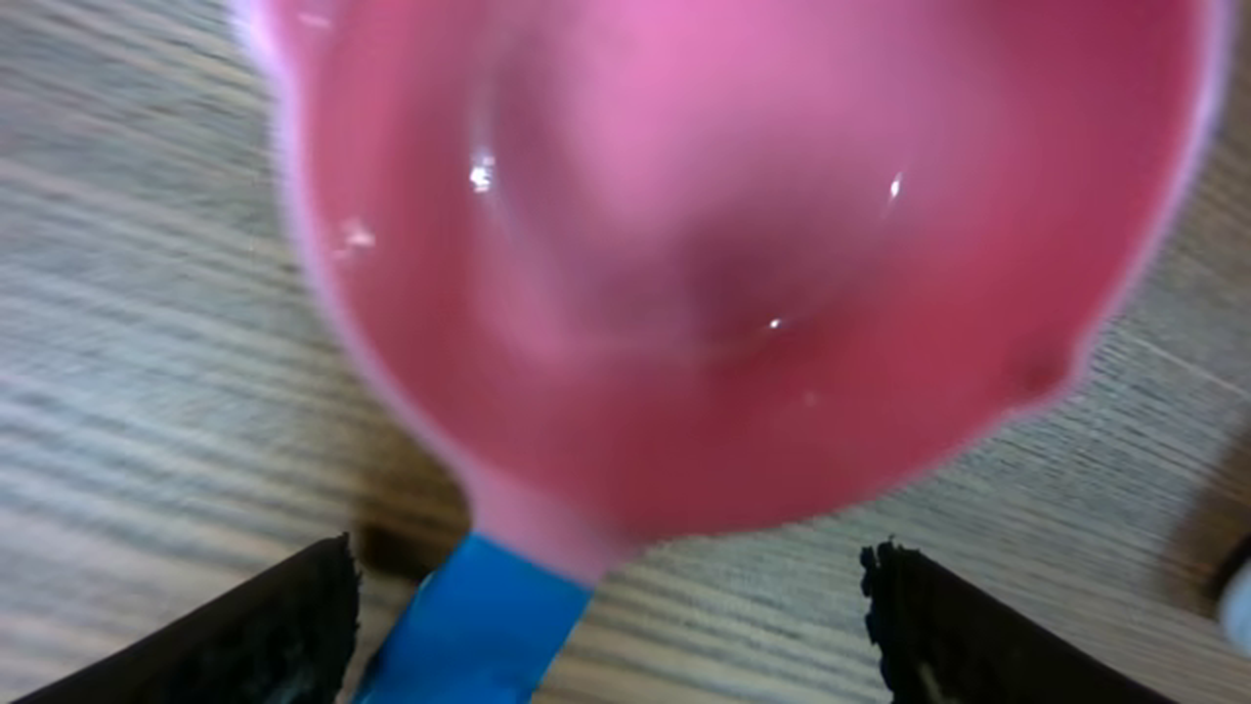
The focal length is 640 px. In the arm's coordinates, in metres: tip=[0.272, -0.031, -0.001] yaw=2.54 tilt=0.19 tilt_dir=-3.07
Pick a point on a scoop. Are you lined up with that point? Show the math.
Scoop: pixel (724, 241)
Spot straight below the gripper: (610, 529)
Error right in the picture ≈ 0.015 m
Error up in the picture ≈ 0.049 m
Picture right, in the arm's axes = (cos(yaw), sin(yaw)) = (cos(2.54), sin(2.54)) = (-0.824, 0.566)
Picture up, in the arm's axes = (-sin(yaw), cos(yaw)) = (-0.566, -0.824)
Move = error right × picture right + error up × picture up = 0.015 × (-0.824, 0.566) + 0.049 × (-0.566, -0.824) = (-0.040, -0.032) m
Goal = tip + move = (0.272, -0.031) + (-0.040, -0.032) = (0.232, -0.063) m
Length of the move = √((-0.040)² + (-0.032)²) = 0.051 m
Lined up (within 0.02 m)? 0.051 ≥ 0.02, so no
